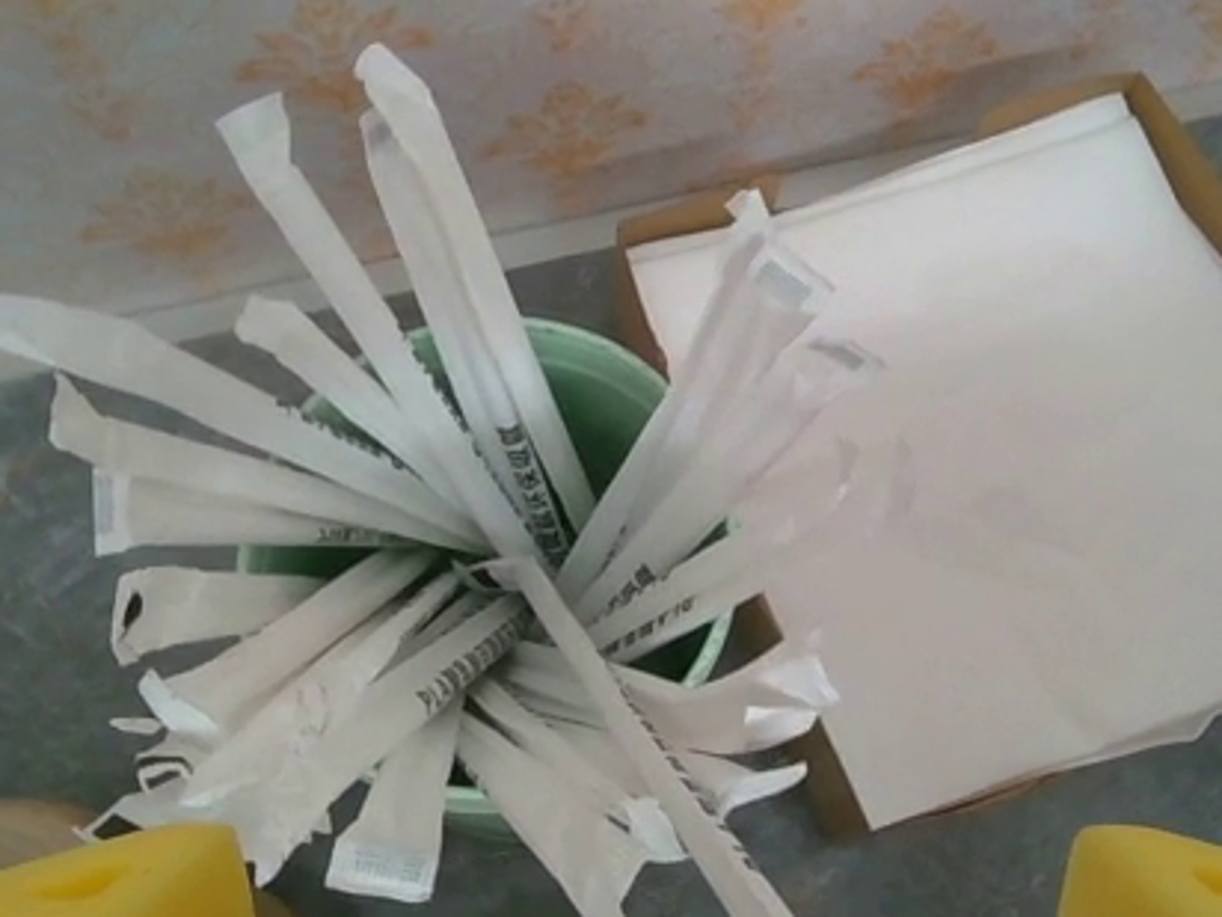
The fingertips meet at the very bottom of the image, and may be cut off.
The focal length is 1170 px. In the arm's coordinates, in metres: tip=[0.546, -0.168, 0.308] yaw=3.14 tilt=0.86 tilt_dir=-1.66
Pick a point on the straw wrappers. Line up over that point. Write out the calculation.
Straw wrappers: pixel (481, 627)
Spot straight below the gripper: (606, 907)
Error right in the picture ≈ -0.025 m
Error up in the picture ≈ 0.064 m
Picture right, in the arm's axes = (cos(yaw), sin(yaw)) = (cos(3.14), sin(3.14)) = (-1.000, 0.002)
Picture up, in the arm's axes = (-sin(yaw), cos(yaw)) = (-0.002, -1.000)
Move = error right × picture right + error up × picture up = -0.025 × (-1.000, 0.002) + 0.064 × (-0.002, -1.000) = (0.025, -0.064) m
New position = tip + move = (0.546, -0.168) + (0.025, -0.064) = (0.571, -0.232) m
Distance to move = √(0.025² + (-0.064)²) = 0.069 m
Lined up to begin with (within 0.02 m)? 0.069 ≥ 0.02, so no
